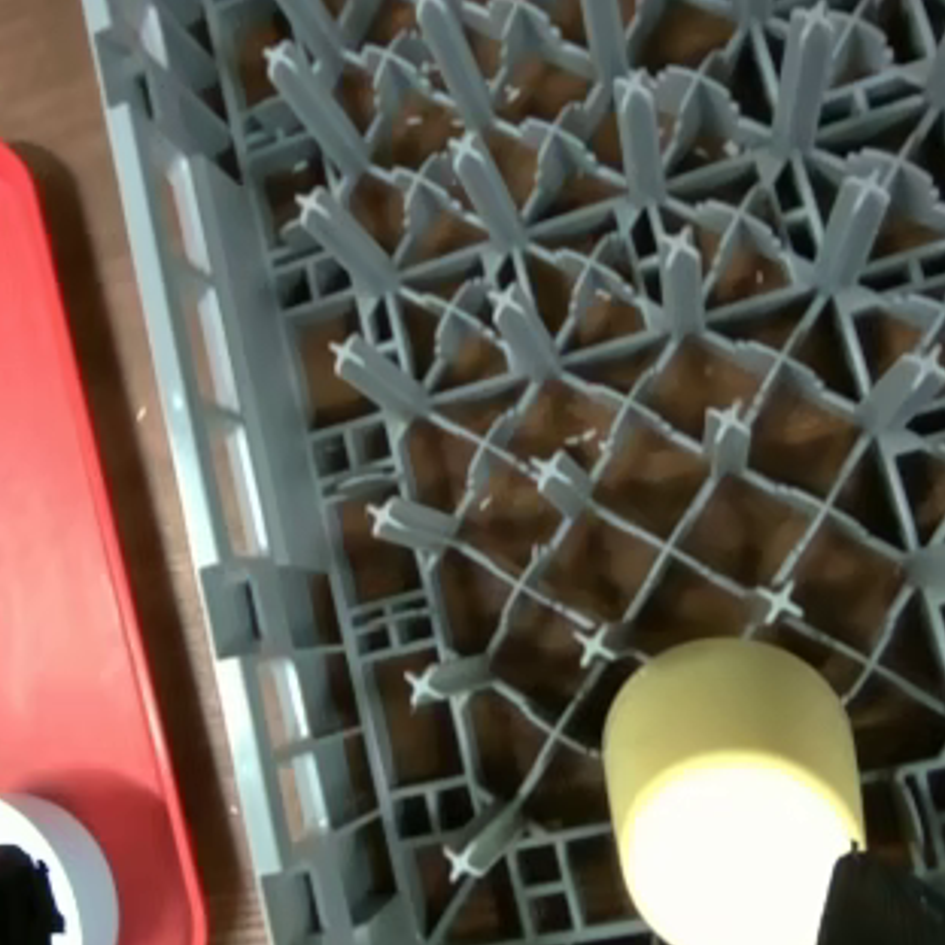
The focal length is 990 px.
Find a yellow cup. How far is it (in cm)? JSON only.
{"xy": [727, 733], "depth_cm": 23.5}
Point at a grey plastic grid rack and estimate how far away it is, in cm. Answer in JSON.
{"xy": [815, 323], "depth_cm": 35.0}
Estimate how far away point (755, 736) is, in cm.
23.2
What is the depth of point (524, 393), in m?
0.378
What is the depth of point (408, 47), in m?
0.385
